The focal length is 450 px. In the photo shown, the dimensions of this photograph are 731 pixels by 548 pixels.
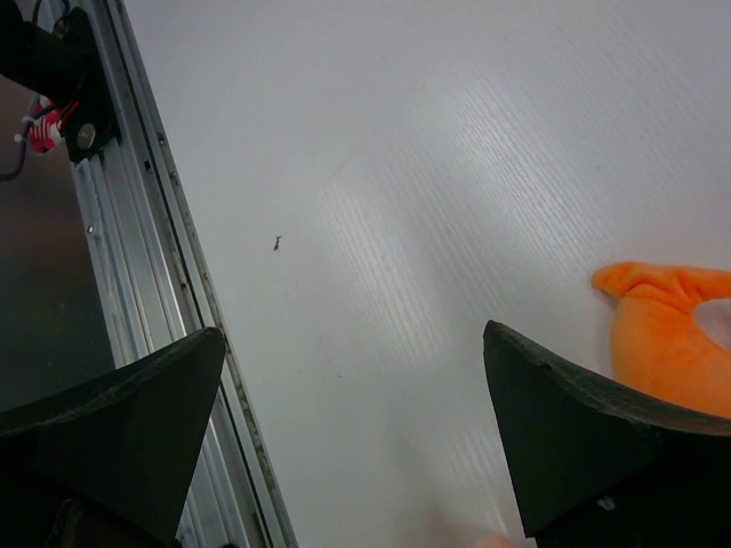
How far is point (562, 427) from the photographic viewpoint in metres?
0.09

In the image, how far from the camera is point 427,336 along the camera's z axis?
28.8 cm

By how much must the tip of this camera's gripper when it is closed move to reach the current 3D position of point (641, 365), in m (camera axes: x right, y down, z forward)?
(0.129, 0.021, 0.054)

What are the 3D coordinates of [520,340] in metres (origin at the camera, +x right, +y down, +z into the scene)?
(0.041, 0.017, 0.122)

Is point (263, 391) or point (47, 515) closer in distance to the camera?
point (47, 515)

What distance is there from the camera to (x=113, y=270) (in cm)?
43.4

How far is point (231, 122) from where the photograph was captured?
0.40 metres

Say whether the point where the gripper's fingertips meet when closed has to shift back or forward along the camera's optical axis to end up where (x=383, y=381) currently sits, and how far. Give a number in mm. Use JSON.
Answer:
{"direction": "forward", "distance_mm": 147}

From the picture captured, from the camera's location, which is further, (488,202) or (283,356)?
(283,356)

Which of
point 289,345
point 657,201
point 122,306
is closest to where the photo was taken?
point 657,201

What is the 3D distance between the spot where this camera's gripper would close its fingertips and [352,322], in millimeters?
165

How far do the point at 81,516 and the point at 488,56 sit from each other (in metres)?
0.32

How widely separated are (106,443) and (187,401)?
0.04m

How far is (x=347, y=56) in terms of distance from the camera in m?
0.35

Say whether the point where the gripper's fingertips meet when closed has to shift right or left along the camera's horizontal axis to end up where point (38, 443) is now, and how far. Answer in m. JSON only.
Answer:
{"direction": "left", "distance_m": 0.044}

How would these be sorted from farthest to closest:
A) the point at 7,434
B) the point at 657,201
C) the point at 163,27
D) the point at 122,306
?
the point at 163,27
the point at 122,306
the point at 657,201
the point at 7,434

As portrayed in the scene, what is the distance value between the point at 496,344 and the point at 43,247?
535 millimetres

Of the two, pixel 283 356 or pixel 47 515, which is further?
pixel 283 356

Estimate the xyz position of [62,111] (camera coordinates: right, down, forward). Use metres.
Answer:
(-0.342, -0.186, 0.499)

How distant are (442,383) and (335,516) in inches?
4.59

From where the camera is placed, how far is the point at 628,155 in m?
0.25

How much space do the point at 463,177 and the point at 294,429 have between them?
0.21 meters

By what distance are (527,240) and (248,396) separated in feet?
0.75

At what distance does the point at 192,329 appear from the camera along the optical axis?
1.247 ft

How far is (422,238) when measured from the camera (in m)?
0.30

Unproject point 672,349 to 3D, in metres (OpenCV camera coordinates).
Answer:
(0.134, 0.032, 0.197)

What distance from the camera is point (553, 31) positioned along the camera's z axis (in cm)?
28.4
